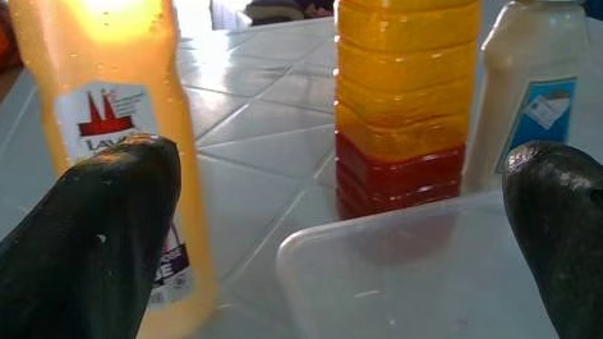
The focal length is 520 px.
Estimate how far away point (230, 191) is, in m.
0.340
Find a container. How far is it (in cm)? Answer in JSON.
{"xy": [92, 12], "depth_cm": 16.7}
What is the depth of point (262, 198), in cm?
32.9
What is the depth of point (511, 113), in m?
0.277
